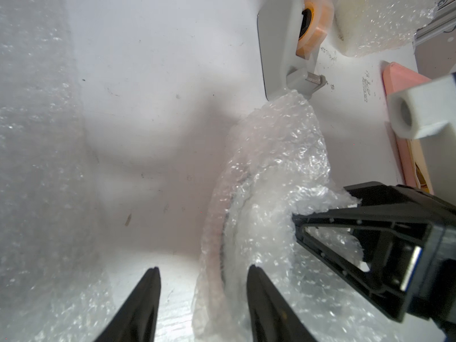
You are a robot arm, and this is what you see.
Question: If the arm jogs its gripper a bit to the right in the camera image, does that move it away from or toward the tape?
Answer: Toward.

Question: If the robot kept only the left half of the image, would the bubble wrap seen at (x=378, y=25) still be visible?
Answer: No.

